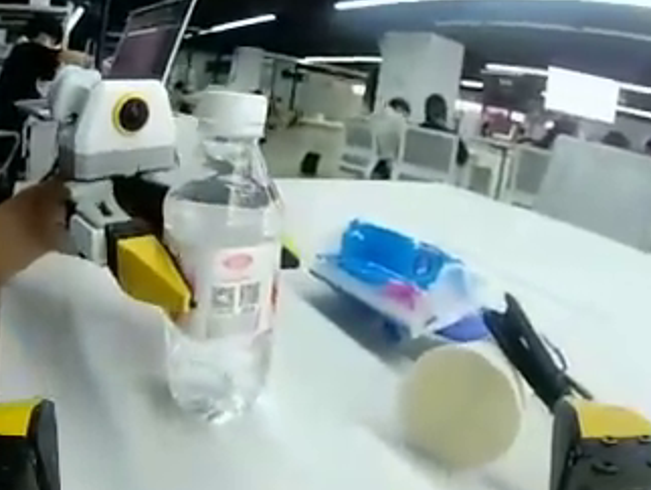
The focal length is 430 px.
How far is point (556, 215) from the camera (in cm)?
129.5
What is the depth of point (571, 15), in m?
3.78
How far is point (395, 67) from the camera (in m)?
4.98
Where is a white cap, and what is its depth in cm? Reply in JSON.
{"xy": [227, 112], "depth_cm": 19.0}
